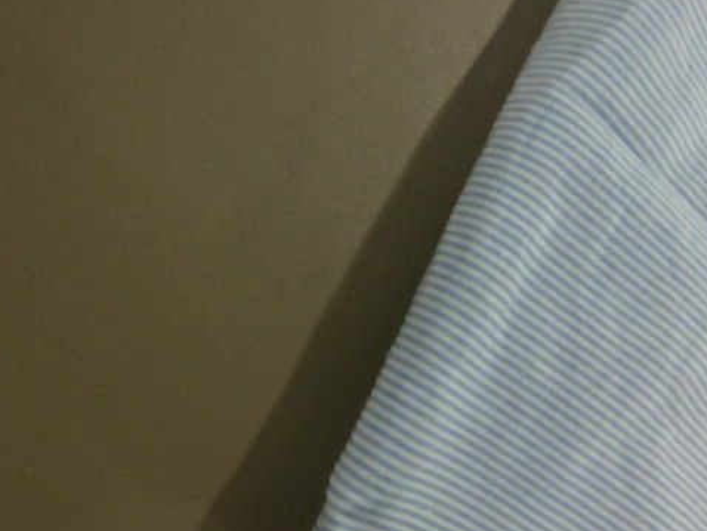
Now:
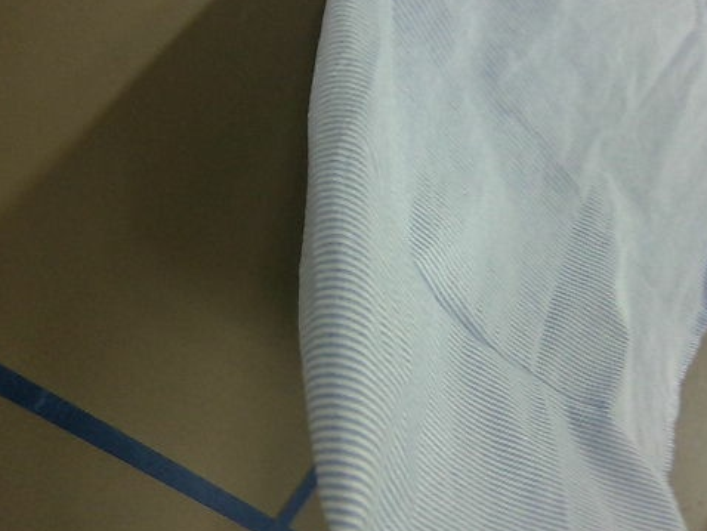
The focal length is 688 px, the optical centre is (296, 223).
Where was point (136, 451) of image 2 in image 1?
out of view
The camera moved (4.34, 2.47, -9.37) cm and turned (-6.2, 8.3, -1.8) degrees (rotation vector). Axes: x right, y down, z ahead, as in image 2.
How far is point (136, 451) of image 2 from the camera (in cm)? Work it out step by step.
In image 1: out of view, so can't triangulate
Depth by eye ~ 26.4 cm
